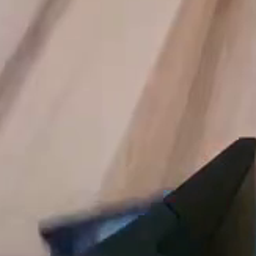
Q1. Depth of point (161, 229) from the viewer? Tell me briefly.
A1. I'd estimate 70 mm.

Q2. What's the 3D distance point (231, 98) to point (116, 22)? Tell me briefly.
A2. roughly 56 mm

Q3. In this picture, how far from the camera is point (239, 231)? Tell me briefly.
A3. About 82 mm.

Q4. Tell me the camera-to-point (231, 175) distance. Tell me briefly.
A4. 86 mm, roughly.

